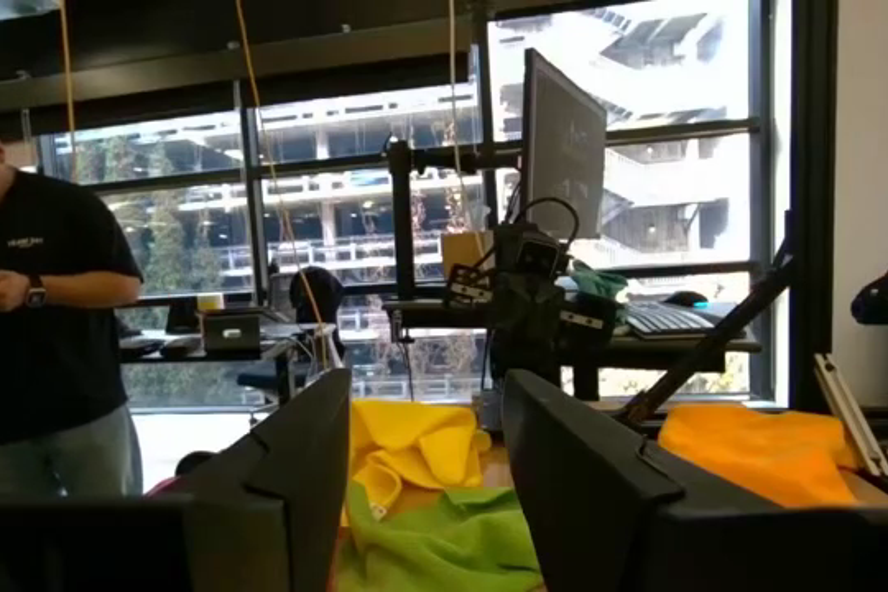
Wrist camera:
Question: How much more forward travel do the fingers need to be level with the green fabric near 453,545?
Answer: I'd say 11.4 in.

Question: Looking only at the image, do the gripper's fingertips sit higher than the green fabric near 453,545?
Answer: Yes.

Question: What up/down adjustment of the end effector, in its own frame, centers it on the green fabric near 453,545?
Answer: The gripper should go 12.8 in down.

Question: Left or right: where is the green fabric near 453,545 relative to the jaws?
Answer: Looks like right.

